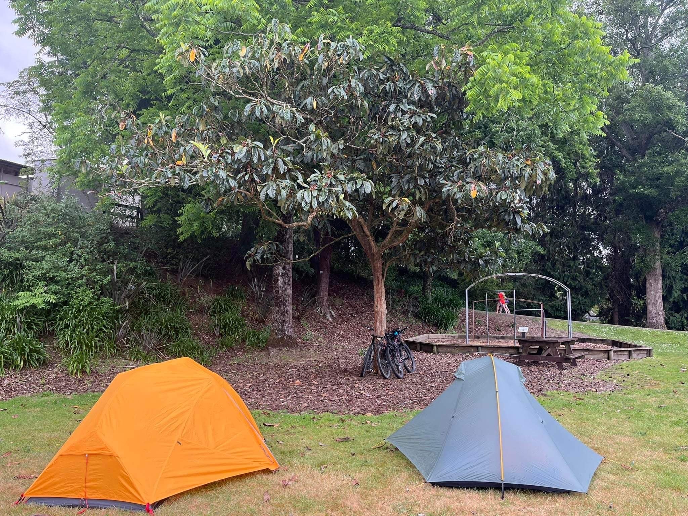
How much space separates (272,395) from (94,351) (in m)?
4.49

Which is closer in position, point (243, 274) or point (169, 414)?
point (169, 414)

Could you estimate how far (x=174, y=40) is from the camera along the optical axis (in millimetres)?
8875

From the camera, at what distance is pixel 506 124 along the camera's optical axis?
13.0 m

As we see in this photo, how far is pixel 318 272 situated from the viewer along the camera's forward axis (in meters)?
17.0

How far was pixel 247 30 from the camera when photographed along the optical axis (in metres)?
9.47

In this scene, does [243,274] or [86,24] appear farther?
[243,274]

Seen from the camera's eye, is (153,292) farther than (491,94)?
Yes

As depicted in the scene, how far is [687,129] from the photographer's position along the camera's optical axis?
21.4 m

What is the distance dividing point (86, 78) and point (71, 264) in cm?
417

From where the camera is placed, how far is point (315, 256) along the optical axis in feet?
57.3

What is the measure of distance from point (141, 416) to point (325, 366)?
6434 millimetres

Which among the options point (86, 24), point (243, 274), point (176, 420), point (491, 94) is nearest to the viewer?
point (176, 420)

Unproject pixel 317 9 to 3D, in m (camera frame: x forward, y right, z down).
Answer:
(9.73, -0.50, -4.73)

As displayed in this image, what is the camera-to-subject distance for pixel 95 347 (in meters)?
10.8

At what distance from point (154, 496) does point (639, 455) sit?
17.2 ft

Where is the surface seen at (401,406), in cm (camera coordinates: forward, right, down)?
(804, 91, 233)

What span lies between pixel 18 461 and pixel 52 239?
25.2 feet

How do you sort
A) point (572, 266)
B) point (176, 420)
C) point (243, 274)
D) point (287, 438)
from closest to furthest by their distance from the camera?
point (176, 420), point (287, 438), point (243, 274), point (572, 266)

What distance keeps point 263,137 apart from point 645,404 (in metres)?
8.12

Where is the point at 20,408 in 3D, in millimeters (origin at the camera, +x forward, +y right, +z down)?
(7926, -5010, 2334)

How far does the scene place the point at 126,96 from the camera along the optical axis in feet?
36.7

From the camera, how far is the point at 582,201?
25.8 meters
